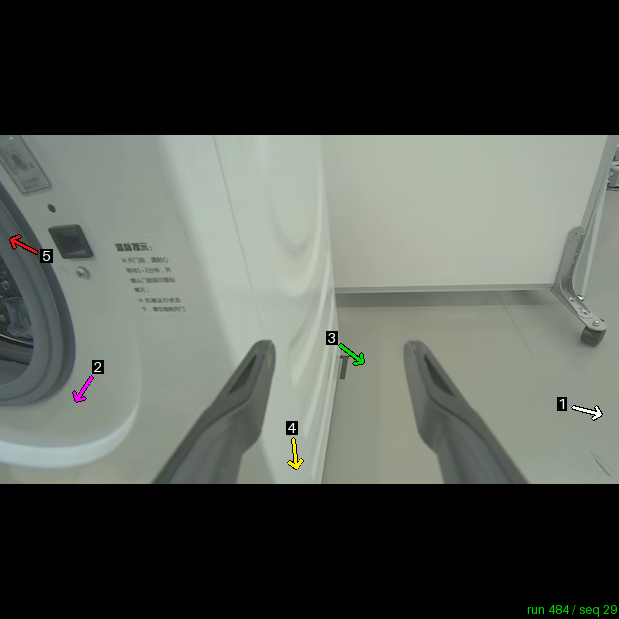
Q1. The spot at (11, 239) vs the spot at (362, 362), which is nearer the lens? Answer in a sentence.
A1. The nearer one is the spot at (11, 239).

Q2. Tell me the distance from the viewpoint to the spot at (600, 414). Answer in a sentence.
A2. That's 0.570 metres.

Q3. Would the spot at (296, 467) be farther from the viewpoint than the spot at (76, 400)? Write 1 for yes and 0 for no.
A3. 1

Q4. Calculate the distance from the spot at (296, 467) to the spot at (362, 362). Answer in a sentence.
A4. They're about 0.467 metres apart.

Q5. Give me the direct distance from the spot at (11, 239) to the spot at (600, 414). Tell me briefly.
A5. Just about 0.870 metres.

